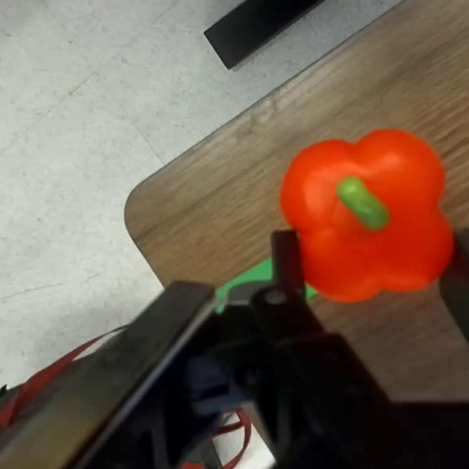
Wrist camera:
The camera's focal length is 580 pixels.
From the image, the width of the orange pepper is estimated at 40 millimeters.
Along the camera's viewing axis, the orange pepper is 150 millimeters out.
